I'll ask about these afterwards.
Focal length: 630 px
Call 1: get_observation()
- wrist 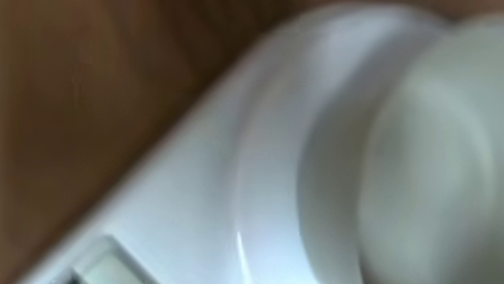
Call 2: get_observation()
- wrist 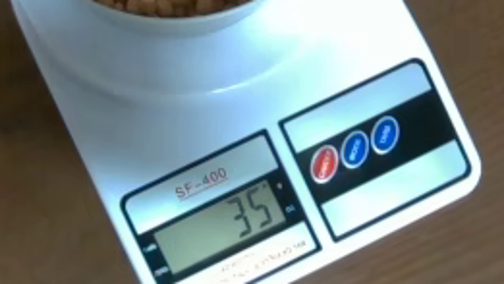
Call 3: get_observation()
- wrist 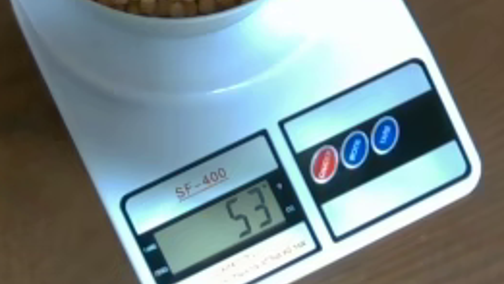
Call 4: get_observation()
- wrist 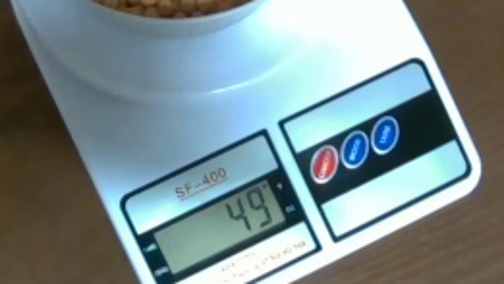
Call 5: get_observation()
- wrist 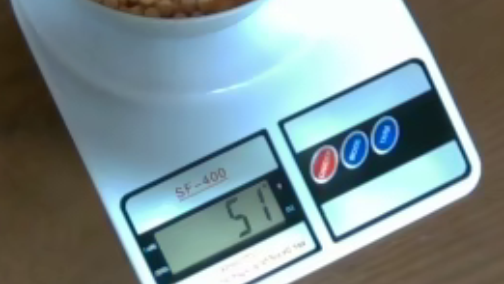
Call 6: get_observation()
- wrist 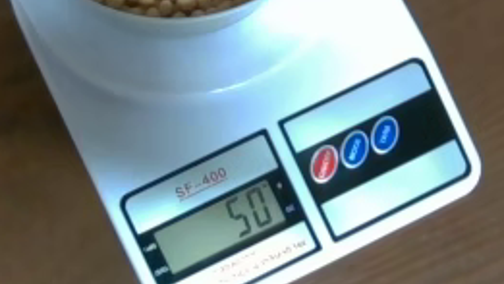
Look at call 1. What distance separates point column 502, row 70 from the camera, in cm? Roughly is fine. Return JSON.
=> {"answer_cm": 23}
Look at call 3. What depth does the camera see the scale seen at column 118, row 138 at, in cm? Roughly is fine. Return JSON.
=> {"answer_cm": 25}
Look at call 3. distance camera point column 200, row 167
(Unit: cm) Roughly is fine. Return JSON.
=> {"answer_cm": 26}
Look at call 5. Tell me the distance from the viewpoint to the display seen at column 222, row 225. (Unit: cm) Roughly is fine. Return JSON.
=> {"answer_cm": 26}
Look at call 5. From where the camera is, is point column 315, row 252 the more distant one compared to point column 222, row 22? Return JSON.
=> {"answer": true}
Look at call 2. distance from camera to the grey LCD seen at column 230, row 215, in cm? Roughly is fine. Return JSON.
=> {"answer_cm": 26}
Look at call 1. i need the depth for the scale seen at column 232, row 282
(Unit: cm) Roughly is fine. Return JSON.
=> {"answer_cm": 23}
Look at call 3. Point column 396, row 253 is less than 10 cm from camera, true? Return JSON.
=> {"answer": false}
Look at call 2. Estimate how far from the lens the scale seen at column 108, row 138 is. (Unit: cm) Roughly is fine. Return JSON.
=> {"answer_cm": 25}
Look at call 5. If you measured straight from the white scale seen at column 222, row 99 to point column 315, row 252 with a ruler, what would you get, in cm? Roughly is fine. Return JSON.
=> {"answer_cm": 7}
